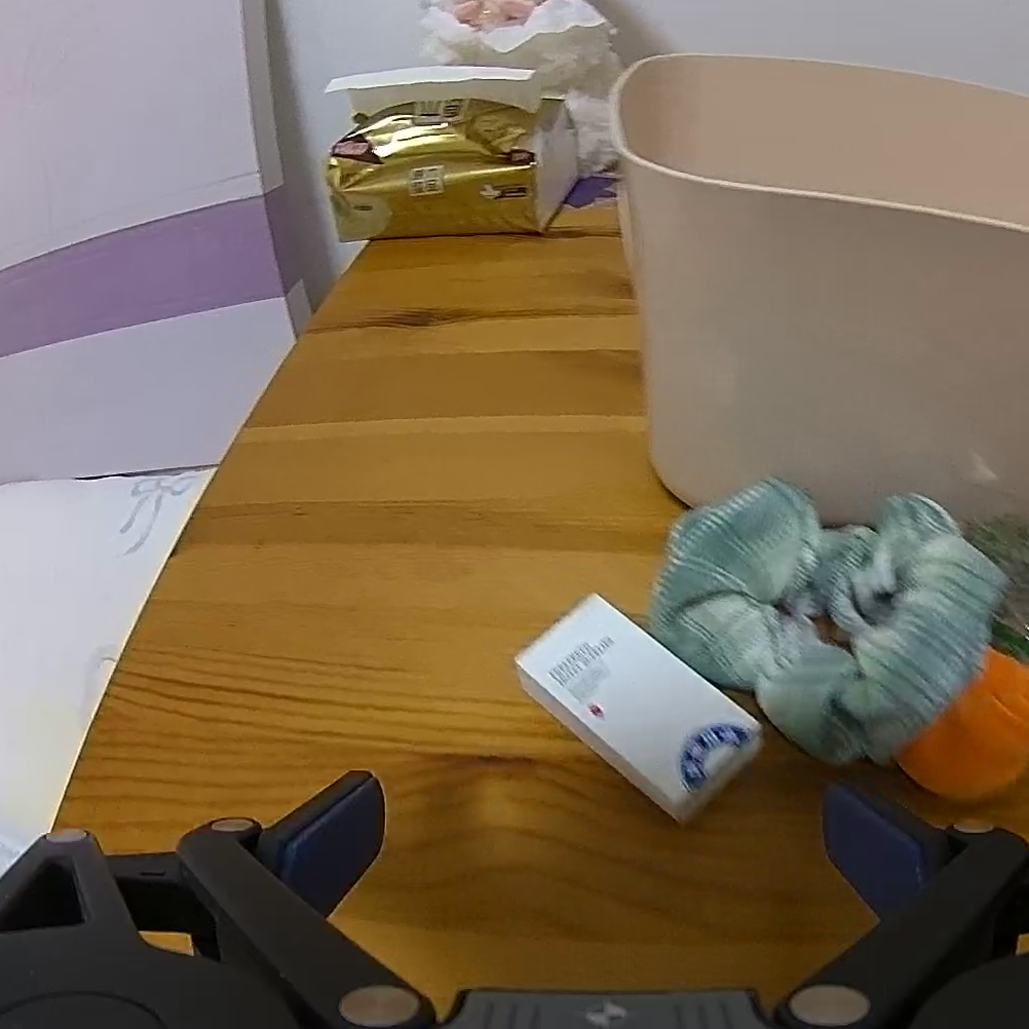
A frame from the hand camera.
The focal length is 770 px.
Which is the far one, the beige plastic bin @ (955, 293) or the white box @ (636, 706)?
The farther one is the white box.
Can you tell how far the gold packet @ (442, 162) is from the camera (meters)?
I'd estimate 0.385 m.
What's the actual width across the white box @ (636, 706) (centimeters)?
I'd estimate 3.2 cm.
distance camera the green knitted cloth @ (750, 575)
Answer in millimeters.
Approximately 198 mm.
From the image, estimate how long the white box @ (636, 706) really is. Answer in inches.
That's around 2.4 in.
